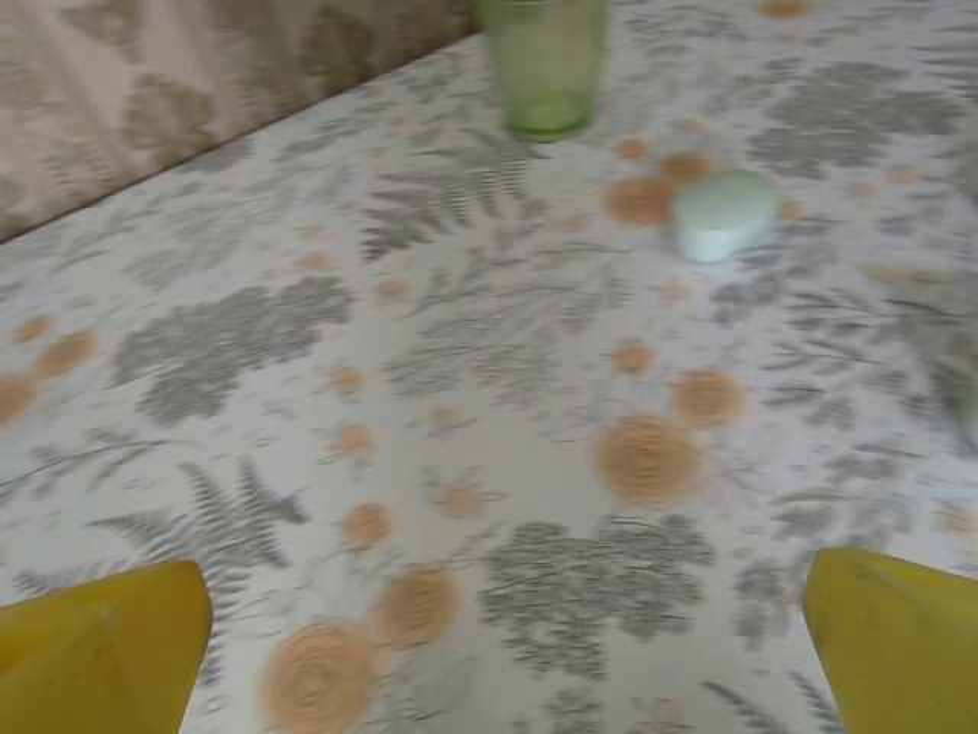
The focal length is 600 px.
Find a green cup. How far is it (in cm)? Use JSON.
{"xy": [544, 42], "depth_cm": 34.2}
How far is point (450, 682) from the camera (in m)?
0.200
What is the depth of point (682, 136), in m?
0.387
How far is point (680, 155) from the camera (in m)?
0.374
